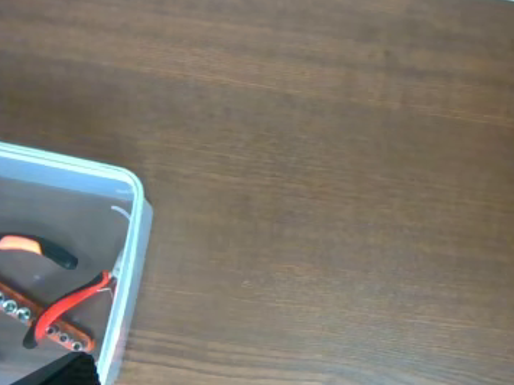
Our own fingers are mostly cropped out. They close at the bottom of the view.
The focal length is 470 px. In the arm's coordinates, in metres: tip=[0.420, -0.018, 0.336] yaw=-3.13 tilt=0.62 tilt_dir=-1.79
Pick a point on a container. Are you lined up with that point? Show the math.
Container: at (6, 186)
Where the gripper would land, going straight down: (259, 305)
Offset right in the picture ≈ -0.229 m
Offset up in the picture ≈ 0.104 m
Picture right, in the arm's axes = (cos(yaw), sin(yaw)) = (cos(-3.13), sin(-3.13)) = (-1.000, -0.012)
Picture up, in the arm's axes = (-sin(yaw), cos(yaw)) = (0.012, -1.000)
Move = offset right * picture right + offset up * picture up = -0.229 * (-1.000, -0.012) + 0.104 * (0.012, -1.000) = (0.230, -0.101) m
Goal = tip + move = (0.420, -0.018) + (0.230, -0.101) = (0.650, -0.119) m
Distance to move = sqrt(0.230^2 + (-0.101)^2) = 0.251 m
Lined up (within 0.02 m)? 0.251 >= 0.02, so no
